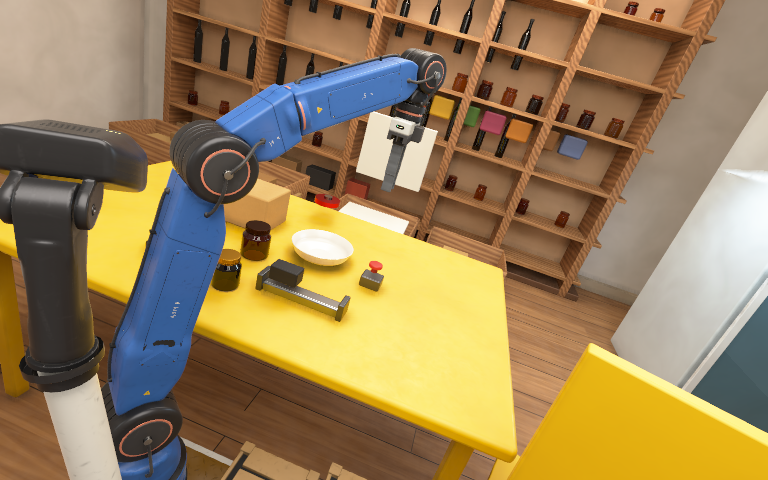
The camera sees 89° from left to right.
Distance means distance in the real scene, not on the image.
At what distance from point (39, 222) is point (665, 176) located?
13.221 ft

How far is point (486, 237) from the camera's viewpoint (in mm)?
3734

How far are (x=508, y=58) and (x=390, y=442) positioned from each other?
9.751 ft

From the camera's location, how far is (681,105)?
309.6cm

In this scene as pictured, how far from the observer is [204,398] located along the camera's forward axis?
5.206ft

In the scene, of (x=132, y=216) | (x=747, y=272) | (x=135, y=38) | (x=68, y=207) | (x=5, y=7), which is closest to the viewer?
(x=68, y=207)

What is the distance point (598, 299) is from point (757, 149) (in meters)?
1.795

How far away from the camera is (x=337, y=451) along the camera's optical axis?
1533 millimetres

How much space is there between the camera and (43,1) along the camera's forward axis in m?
3.064

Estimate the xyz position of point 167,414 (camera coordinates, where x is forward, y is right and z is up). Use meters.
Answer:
(0.793, -0.441, -0.356)

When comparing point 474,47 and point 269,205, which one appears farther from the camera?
point 474,47

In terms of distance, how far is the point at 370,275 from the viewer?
129.4cm

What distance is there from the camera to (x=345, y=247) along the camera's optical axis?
1444 millimetres

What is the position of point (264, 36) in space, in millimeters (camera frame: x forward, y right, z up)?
(3278, -1007, 1714)

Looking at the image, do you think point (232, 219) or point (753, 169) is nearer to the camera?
point (232, 219)

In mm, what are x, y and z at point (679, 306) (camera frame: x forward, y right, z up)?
(2299, 1746, -393)

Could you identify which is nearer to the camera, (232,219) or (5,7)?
(232,219)

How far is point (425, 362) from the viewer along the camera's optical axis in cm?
103.5

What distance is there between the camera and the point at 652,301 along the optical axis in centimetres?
257.8

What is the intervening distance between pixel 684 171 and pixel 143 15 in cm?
525.8

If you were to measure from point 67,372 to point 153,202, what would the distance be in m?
1.271

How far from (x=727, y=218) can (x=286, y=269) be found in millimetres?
2442

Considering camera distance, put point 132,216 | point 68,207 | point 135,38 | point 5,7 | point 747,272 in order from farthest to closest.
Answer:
point 135,38 → point 5,7 → point 747,272 → point 132,216 → point 68,207
